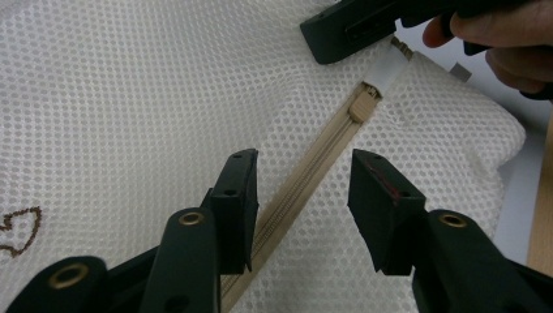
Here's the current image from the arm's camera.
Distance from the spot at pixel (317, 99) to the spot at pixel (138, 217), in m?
approx 0.104 m
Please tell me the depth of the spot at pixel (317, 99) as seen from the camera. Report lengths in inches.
5.6 in, roughly.
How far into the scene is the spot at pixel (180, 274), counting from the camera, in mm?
51 mm or so.
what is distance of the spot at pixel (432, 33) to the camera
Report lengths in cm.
Somewhere near 14.6 cm.
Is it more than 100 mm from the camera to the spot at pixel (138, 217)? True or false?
True.
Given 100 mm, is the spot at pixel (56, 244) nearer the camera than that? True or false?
False.
